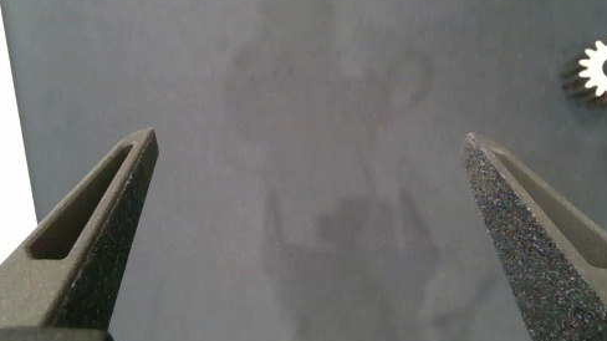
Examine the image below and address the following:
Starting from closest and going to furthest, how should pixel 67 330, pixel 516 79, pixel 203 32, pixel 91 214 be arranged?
pixel 67 330 < pixel 91 214 < pixel 516 79 < pixel 203 32

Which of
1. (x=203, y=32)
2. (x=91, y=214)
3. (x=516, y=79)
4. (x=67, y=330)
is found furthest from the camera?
(x=203, y=32)

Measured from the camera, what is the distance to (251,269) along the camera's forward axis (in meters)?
0.325

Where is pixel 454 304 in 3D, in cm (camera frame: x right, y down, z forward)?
(11.0, 9.8, 30.8)

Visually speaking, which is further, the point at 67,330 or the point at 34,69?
the point at 34,69

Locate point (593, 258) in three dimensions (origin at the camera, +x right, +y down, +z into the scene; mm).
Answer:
(61, 18, 89)

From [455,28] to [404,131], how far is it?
89mm

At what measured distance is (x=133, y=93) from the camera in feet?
1.121

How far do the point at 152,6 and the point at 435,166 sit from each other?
275 millimetres

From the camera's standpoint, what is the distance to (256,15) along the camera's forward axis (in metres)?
0.334

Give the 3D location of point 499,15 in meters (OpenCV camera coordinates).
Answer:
(0.149, -0.119, 0.313)

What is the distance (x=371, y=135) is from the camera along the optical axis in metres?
0.320

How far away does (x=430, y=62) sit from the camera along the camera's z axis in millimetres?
317

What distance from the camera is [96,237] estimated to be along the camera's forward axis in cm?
7.9

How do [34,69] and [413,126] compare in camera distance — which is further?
[34,69]

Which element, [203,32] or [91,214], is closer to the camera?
[91,214]

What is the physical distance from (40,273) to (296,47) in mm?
289

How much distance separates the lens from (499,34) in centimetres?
31.2

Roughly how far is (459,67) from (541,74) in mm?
58

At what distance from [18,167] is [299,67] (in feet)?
0.887

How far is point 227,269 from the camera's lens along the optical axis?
12.89 inches

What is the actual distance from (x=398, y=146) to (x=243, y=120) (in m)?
0.126

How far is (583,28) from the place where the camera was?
30.5 centimetres
